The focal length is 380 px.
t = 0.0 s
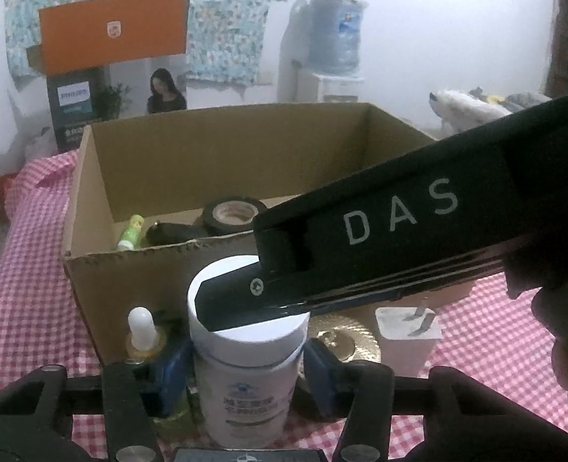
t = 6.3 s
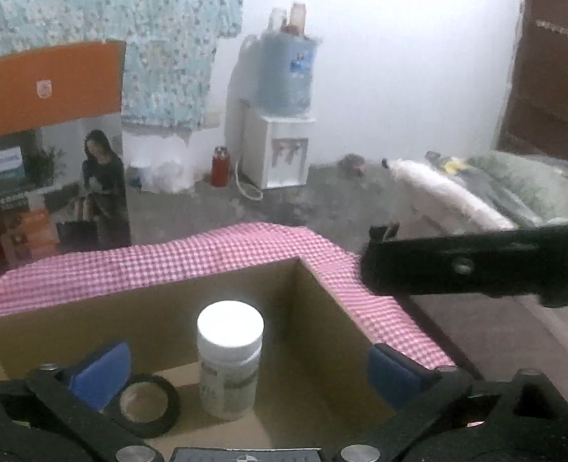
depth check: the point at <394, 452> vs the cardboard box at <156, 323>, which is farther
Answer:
cardboard box at <156, 323>
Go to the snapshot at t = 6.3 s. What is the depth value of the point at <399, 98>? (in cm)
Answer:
206
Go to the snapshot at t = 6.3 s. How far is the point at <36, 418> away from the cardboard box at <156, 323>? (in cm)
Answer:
25
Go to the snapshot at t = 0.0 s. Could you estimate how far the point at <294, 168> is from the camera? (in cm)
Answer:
41
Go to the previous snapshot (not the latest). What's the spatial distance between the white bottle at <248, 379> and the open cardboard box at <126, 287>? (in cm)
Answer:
8
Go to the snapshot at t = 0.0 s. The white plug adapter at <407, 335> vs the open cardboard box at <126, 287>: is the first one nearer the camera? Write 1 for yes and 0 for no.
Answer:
0
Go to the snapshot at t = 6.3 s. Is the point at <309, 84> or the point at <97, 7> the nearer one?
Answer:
point at <97, 7>
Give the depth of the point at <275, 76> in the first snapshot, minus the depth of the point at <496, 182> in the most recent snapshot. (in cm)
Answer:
102
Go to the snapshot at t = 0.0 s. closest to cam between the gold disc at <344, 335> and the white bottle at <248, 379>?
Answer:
white bottle
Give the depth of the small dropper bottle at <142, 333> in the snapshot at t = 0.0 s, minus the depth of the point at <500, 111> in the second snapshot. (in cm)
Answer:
-238
